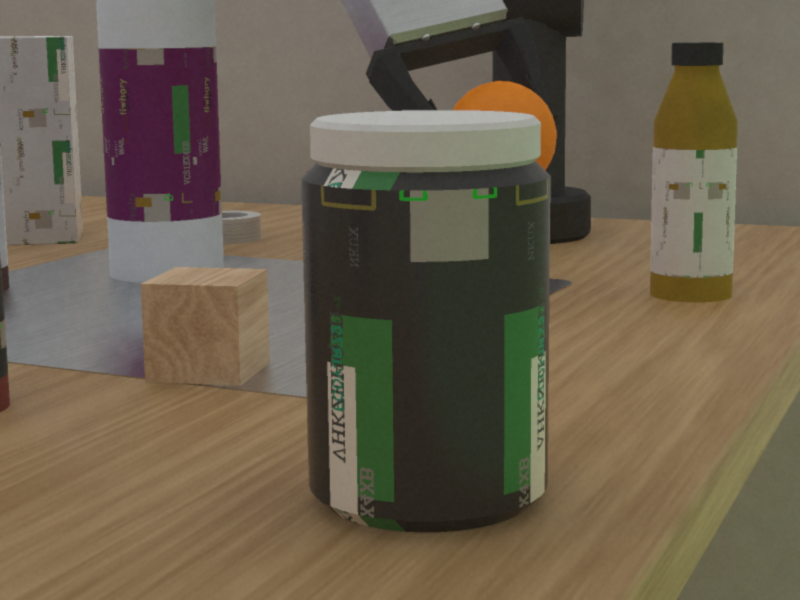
How far from the camera would you say the bottle at (694,180) is, in cm? It's about 84.6 cm away.
I need to know which is nearer the camera, the cube at (205,325) or pixel (405,363). Pixel (405,363).
Is pixel (176,378) less than 40 cm from the camera? No
